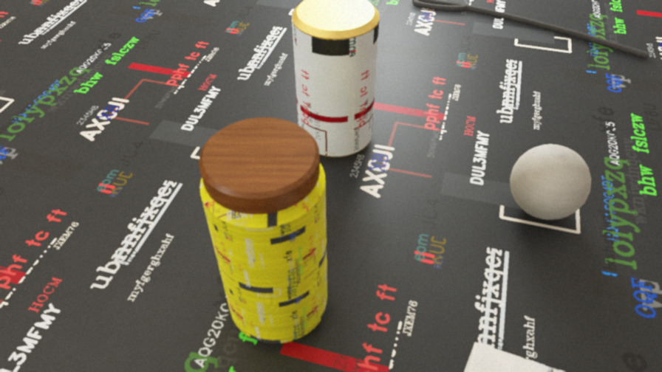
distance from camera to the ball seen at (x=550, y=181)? 385 millimeters from the camera.
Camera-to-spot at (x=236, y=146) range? 276 millimeters or so.
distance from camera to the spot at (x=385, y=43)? Its depth is about 607 millimeters.
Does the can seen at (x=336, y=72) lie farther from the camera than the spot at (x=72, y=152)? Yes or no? no
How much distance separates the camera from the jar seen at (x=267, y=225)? About 264 millimeters.
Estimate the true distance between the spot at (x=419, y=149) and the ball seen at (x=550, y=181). Approximately 127 millimeters.
